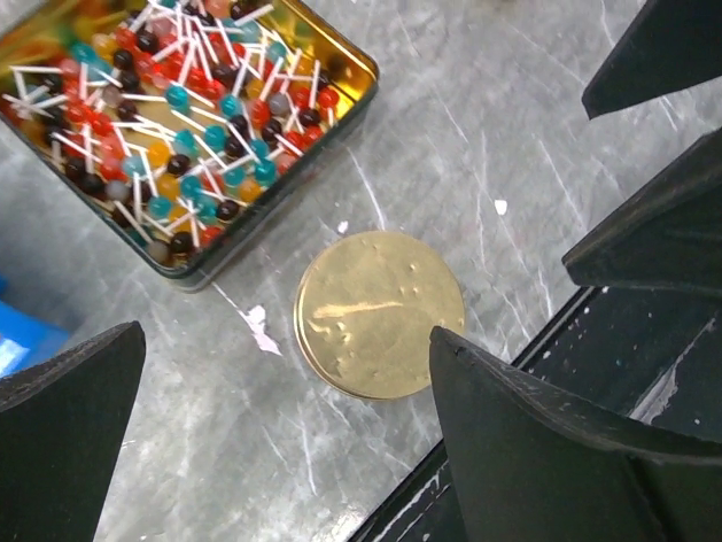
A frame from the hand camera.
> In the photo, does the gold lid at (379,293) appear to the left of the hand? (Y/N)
N
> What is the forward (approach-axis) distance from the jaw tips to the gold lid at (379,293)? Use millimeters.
Estimated 67 mm.
